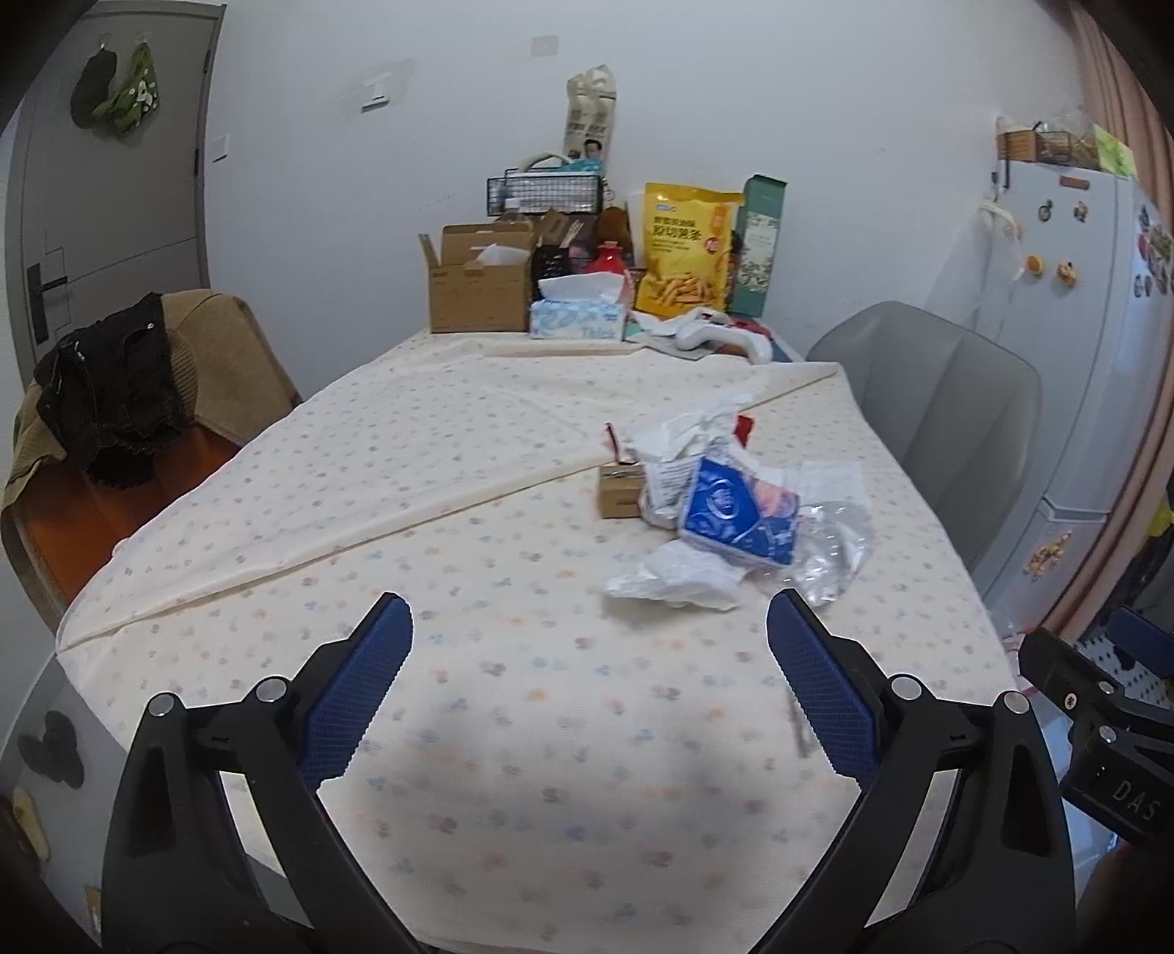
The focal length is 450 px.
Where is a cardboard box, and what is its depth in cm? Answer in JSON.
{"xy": [470, 296], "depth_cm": 67.4}
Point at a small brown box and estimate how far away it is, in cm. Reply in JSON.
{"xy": [621, 481], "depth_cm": 32.0}
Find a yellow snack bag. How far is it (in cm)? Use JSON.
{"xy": [687, 220], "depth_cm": 80.4}
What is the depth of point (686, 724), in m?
0.192
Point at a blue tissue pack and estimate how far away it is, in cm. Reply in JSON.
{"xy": [735, 514], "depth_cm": 26.1}
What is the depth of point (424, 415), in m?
0.445
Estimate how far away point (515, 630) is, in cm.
23.6
